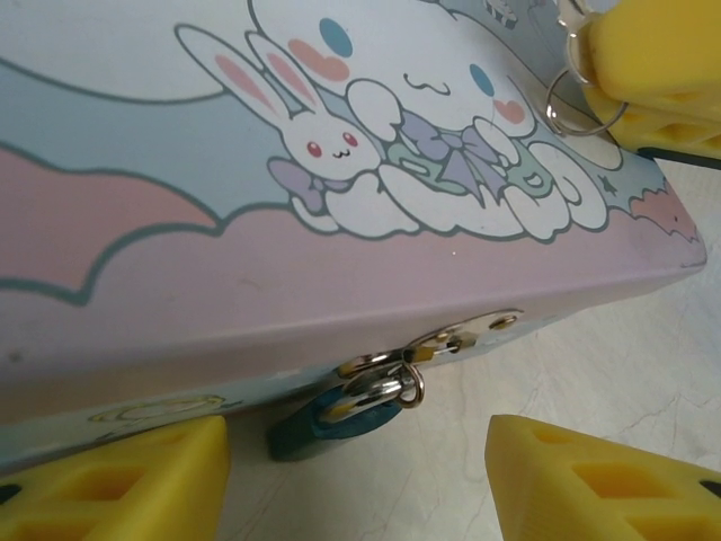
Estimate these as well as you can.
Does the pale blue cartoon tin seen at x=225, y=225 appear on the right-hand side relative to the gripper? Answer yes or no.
No.
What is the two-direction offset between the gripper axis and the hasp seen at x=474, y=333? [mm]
Right: 23 mm, then up: 22 mm.
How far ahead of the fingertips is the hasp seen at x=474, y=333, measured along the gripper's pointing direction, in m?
0.006 m.
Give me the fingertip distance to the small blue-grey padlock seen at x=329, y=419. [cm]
0.8 cm.
